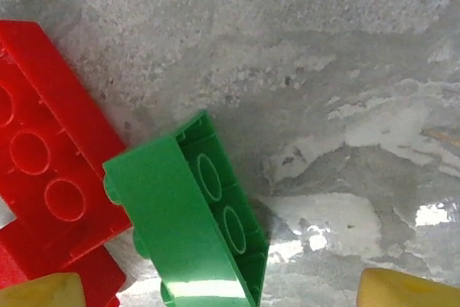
* **jaw alignment to the green brick:** Left: 0.5 centimetres / up: 1.5 centimetres
* **L/R of the red lego seen at (8, 95) w.r.t. gripper:** Left
* **the red lego seen at (8, 95) camera distance:** 10.3 centimetres
